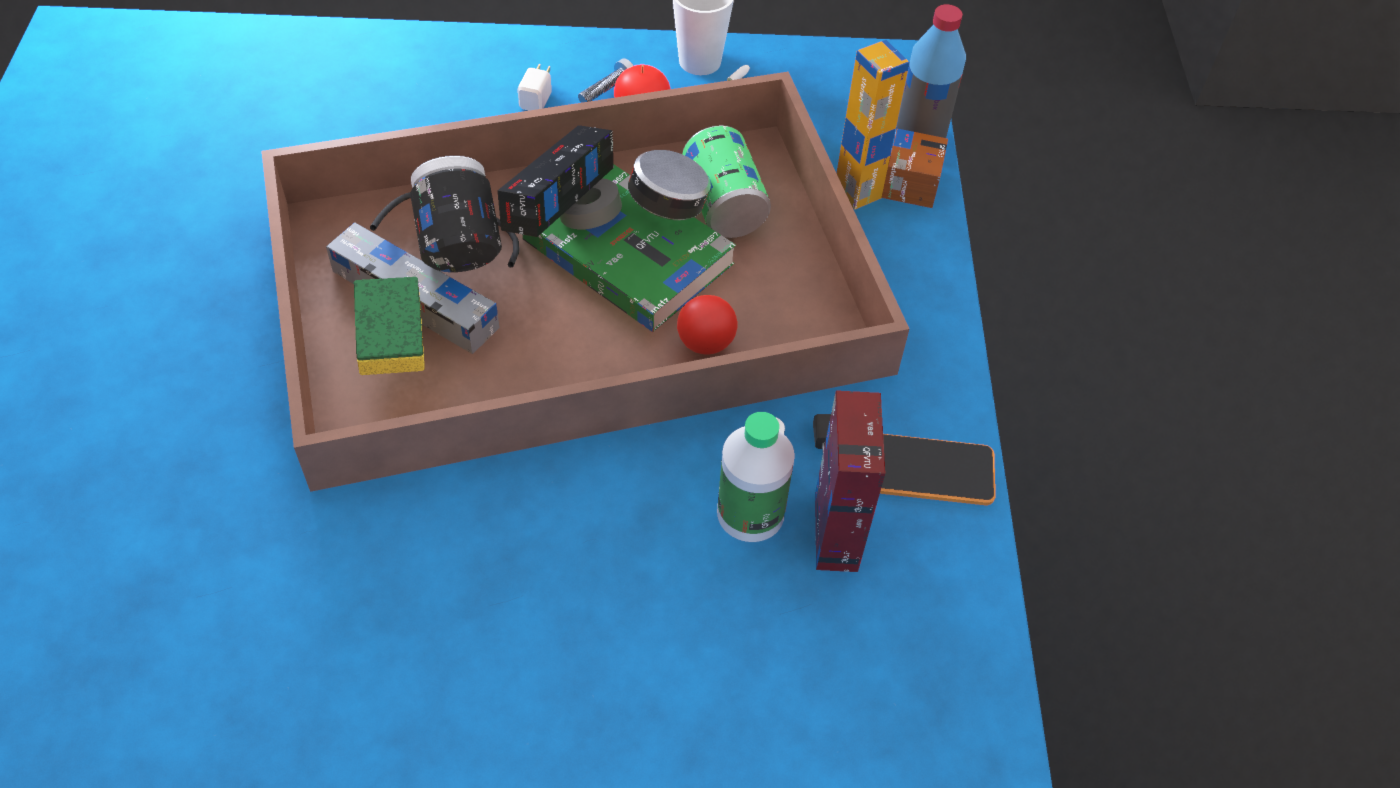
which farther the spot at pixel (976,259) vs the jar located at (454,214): the spot at pixel (976,259)
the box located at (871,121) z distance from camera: 1.40 m
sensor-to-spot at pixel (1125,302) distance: 2.25 m
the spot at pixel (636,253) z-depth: 1.41 m
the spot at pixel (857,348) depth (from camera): 1.31 m
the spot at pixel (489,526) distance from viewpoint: 1.24 m
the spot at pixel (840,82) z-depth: 1.64 m
